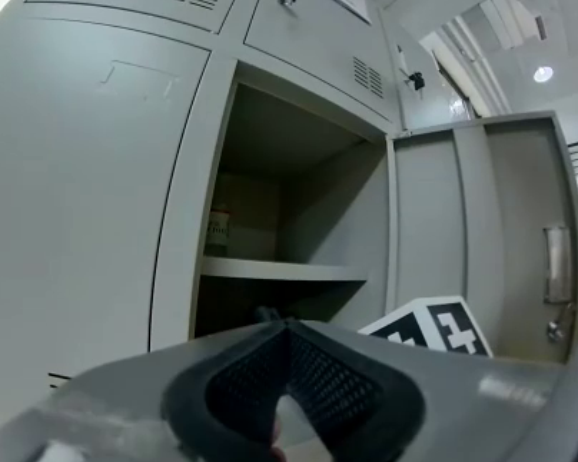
Work out how far pixel (156, 125) is from the camera's viewpoint. Answer in inches. Answer in JSON.
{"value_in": 5.8}

Which of pixel (328, 56) or pixel (435, 308) is the shorter distance from the camera? Answer in JSON.
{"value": "pixel (435, 308)"}

Work out how far pixel (444, 329) is from the camera's viewpoint. Answer in inches. Answer in JSON.
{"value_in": 5.4}

Could you figure out which of pixel (291, 62) and pixel (341, 262) is farther away? Answer in JSON.
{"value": "pixel (341, 262)"}

So how far is pixel (156, 125) from pixel (291, 62)? Answer in inches. Answer in JSON.
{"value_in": 7.2}

How far away does pixel (126, 100) sit from the point where this was shot? Answer in inches. Answer in JSON.
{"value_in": 5.3}

